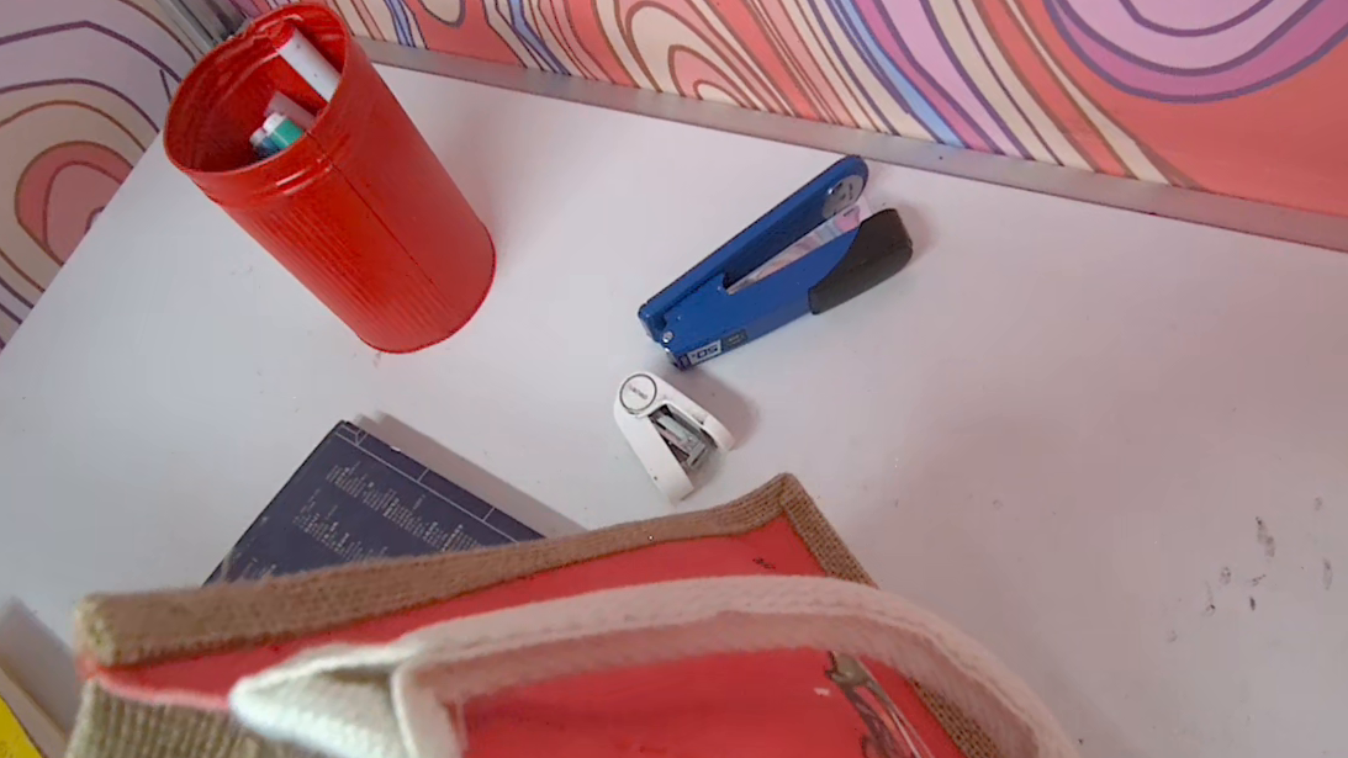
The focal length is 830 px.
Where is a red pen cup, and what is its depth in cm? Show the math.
Location: (350, 203)
Edges: (261, 243), (416, 130)
Span in pixels = √((416 - 261)² + (243 - 130)²) = 192 px
Actual span ≈ 9.8 cm
Depth = focal length · actual span / span in pixels = 830 · 9.8 / 192 = 42.4 cm
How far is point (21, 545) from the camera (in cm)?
53.4
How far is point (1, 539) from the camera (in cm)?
54.0
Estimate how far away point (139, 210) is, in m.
0.64
